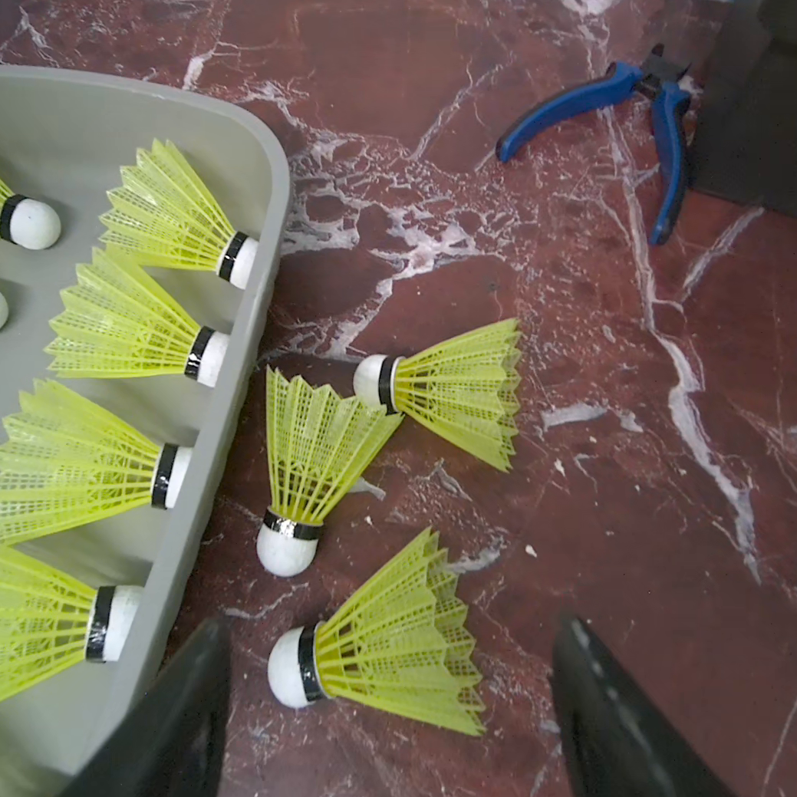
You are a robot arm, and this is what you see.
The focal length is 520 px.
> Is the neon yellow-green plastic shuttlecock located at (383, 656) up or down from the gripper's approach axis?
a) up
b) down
b
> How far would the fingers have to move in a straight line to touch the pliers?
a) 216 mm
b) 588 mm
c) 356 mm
c
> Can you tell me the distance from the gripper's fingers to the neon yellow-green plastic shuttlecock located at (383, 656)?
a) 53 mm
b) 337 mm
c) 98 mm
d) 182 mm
c
